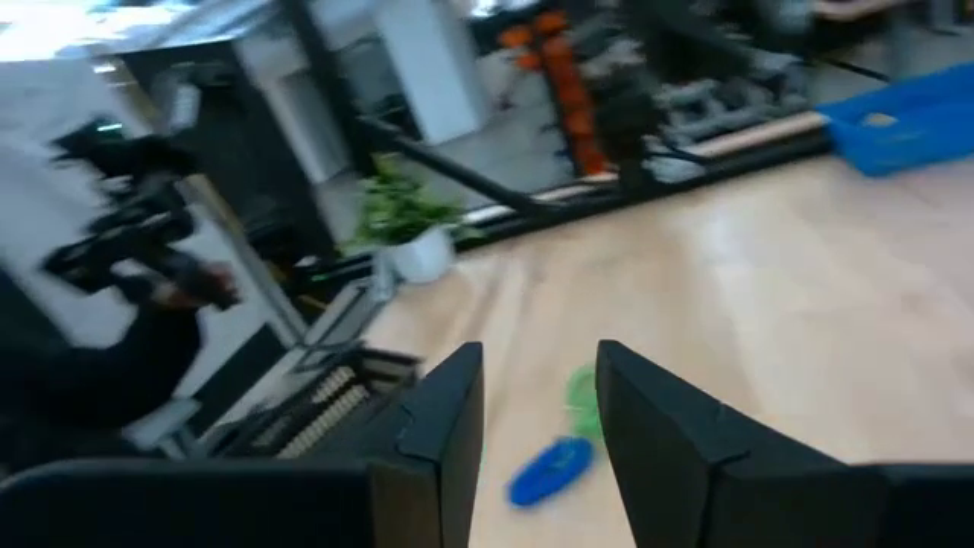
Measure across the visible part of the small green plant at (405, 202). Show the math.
Physical span ≈ 10.6 cm
Endpoints: (402, 169), (410, 241)
Span in pixels = √((410 - 402)² + (241 - 169)²) = 72 px
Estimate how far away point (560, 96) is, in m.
2.58
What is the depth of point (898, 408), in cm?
27.2
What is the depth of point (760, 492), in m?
0.05
